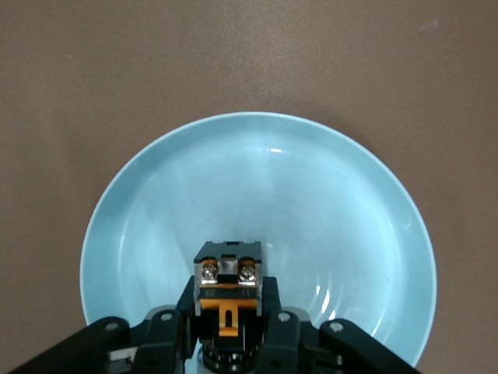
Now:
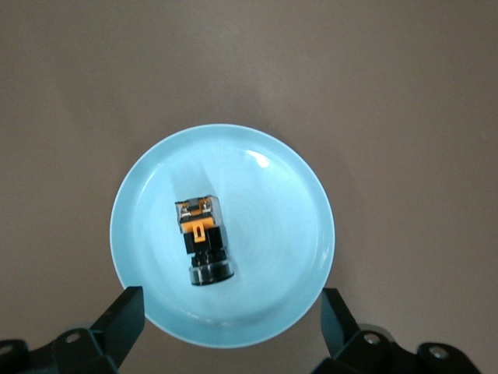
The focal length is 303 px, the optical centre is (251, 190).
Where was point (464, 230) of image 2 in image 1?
out of view
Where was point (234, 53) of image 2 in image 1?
out of view
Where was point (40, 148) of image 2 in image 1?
out of view
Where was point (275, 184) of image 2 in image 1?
[347, 220]
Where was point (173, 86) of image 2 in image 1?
[212, 39]
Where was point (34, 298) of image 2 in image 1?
out of view
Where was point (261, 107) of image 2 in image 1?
[347, 95]
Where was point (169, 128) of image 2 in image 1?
[195, 105]
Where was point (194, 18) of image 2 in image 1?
out of view
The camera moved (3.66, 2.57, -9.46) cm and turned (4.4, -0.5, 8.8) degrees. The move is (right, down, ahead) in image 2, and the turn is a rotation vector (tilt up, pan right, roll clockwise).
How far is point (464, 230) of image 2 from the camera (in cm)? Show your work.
Same point in image 1: out of view, so can't triangulate
Depth by eye: about 25.7 cm
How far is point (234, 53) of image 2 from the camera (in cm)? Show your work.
Same point in image 1: out of view, so can't triangulate
Depth by eye: about 25.7 cm
